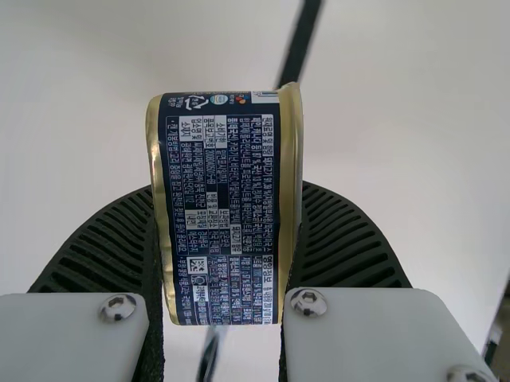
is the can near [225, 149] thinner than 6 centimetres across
yes
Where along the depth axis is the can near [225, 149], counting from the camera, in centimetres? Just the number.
9.2
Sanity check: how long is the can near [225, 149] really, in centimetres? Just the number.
7.8
